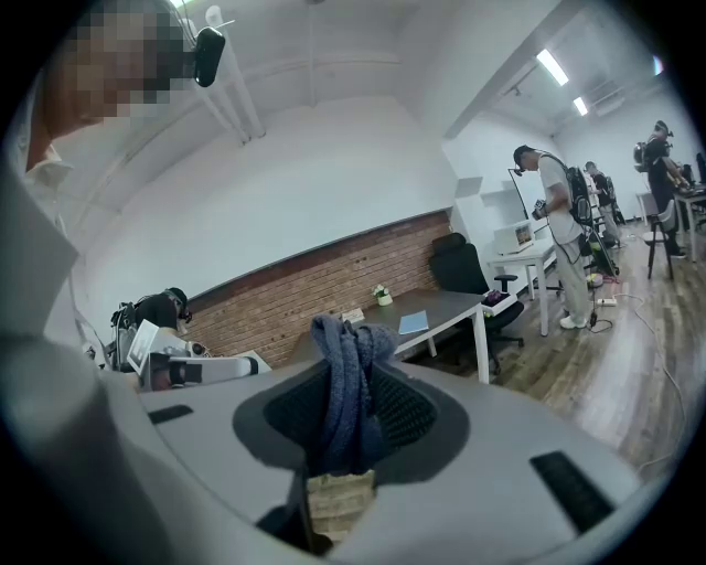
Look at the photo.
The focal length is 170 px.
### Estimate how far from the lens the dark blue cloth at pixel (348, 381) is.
~0.10 m.

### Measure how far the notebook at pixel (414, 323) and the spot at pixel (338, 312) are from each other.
~0.82 m.

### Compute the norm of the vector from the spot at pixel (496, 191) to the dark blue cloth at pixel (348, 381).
~2.62 m.

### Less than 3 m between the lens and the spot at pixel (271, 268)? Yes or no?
Yes.

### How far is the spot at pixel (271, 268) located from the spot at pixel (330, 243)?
~0.58 m.

